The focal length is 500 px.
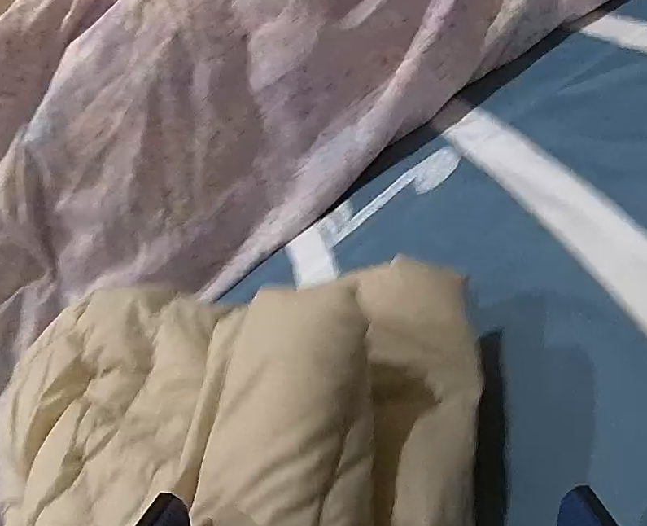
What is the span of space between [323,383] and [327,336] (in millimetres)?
13

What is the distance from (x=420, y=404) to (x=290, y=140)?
0.23 meters

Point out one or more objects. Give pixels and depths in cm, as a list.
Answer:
- jacket (294, 480): 11.3 cm

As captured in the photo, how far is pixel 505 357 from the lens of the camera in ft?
0.59

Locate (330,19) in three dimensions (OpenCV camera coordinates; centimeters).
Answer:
(0.1, -15.0, 28.2)

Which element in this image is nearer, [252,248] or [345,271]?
[345,271]

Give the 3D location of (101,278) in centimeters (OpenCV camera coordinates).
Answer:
(-19.2, 0.7, 40.4)

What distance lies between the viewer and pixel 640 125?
204mm

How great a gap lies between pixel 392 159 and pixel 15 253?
14.72 inches

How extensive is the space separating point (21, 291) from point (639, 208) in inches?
20.12

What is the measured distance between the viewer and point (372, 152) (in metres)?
0.33

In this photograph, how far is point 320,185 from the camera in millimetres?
341

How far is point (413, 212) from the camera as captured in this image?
281mm

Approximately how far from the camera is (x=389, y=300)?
16.8 centimetres

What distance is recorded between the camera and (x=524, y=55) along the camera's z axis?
0.32 meters

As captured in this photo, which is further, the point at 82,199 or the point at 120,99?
the point at 82,199

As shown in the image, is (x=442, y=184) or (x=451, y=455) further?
(x=442, y=184)

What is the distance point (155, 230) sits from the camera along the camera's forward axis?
0.37 m
